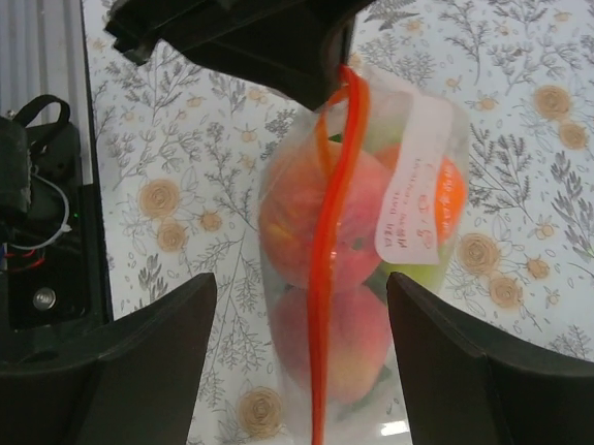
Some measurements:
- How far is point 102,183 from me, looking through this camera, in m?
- 0.398m
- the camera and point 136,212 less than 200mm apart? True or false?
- false
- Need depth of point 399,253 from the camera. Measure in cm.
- 20.3cm
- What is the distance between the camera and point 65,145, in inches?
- 15.9in
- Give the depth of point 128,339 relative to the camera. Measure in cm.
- 8.5cm
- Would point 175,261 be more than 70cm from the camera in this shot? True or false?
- false
